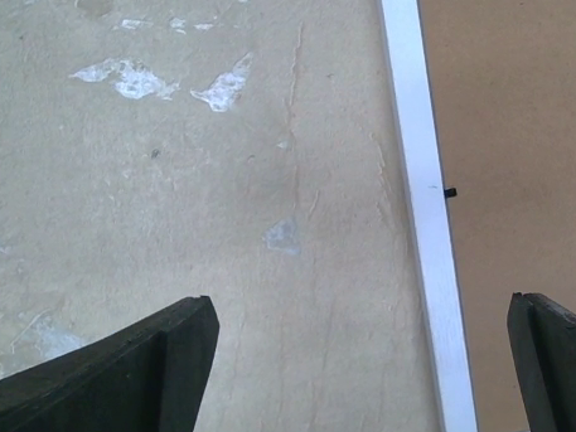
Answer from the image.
Input: How far apart are the surface at column 333, row 357 and the surface at column 377, row 45 in real space, point to point?
1. 22.1 cm
2. 33.4 cm
3. 14.6 cm
Output: 3
Input: Estimate the camera's range to the surface at column 371, row 236.
1. 12.7 cm
2. 25.0 cm
3. 49.0 cm
Output: 2
Input: Depth estimate for the surface at column 333, row 357, please.
1. 25.8 cm
2. 49.5 cm
Output: 1
Input: how far away is the surface at column 337, row 124 from the camera in this shot
1. 16.2 cm
2. 24.4 cm
Output: 2
Input: What depth would a depth sensor at the camera report for the surface at column 556, row 141?
1. 23.3 cm
2. 36.0 cm
3. 15.0 cm
Output: 1
